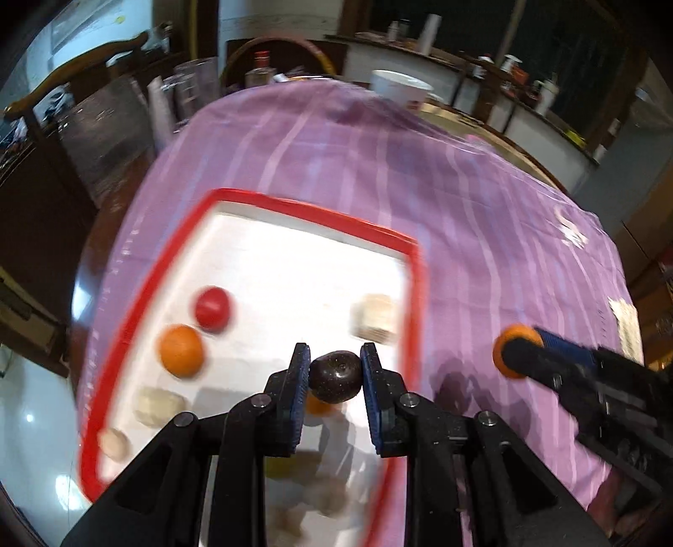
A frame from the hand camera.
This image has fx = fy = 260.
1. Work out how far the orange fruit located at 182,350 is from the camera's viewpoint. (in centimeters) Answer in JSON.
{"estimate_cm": 13.9}
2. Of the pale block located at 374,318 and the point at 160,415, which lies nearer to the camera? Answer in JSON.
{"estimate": "point at 160,415"}
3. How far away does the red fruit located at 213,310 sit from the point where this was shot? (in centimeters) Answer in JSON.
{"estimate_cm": 16.1}
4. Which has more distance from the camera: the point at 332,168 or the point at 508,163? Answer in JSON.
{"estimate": "point at 508,163"}
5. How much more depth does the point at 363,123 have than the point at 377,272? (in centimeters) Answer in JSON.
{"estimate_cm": 12.4}
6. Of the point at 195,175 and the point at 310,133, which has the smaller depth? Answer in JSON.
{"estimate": "point at 195,175"}
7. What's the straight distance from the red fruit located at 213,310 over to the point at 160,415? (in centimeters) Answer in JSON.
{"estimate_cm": 8.1}
